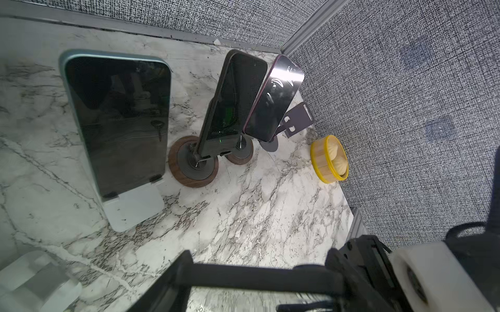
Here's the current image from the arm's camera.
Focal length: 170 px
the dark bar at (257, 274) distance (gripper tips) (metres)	0.029
